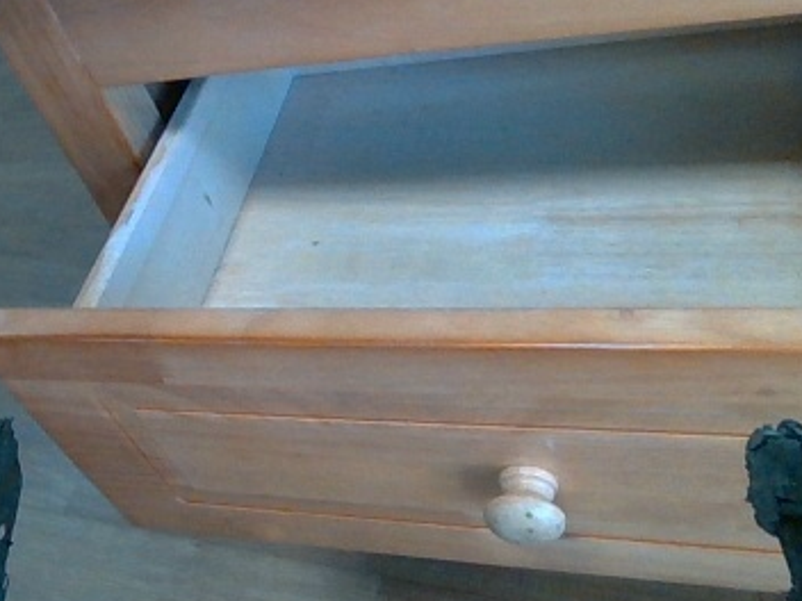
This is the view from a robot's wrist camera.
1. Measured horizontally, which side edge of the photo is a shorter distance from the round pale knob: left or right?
right
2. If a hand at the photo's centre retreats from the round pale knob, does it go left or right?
left
